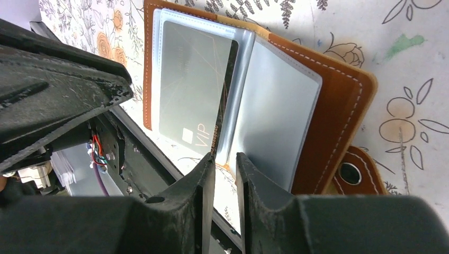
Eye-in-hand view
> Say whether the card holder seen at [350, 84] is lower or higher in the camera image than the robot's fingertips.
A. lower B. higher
B.
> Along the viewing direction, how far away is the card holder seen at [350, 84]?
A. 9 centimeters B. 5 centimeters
A.
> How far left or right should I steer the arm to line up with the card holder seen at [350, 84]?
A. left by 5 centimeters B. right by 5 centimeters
B.
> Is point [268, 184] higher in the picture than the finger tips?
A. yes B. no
B.
